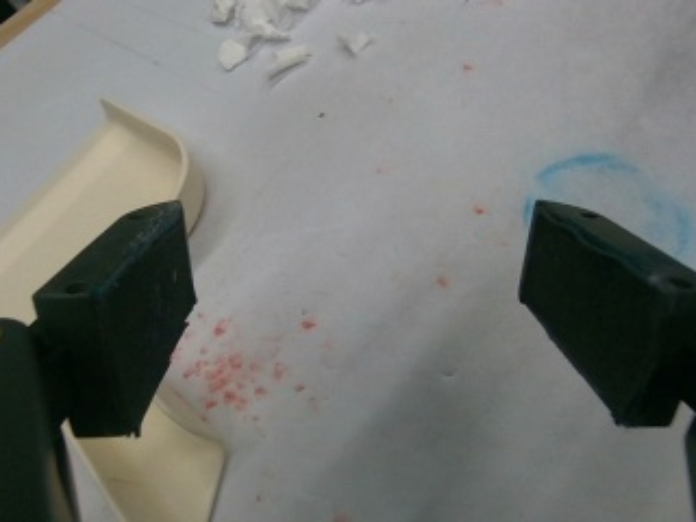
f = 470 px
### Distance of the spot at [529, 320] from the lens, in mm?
The spot at [529, 320] sits about 141 millimetres away.

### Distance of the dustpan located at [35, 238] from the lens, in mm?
The dustpan located at [35, 238] sits about 214 millimetres away.

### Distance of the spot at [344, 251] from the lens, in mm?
The spot at [344, 251] sits about 168 millimetres away.

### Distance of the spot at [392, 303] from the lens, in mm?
The spot at [392, 303] sits about 154 millimetres away.

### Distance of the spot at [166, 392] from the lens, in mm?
The spot at [166, 392] sits about 158 millimetres away.

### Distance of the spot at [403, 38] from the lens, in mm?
The spot at [403, 38] sits about 218 millimetres away.

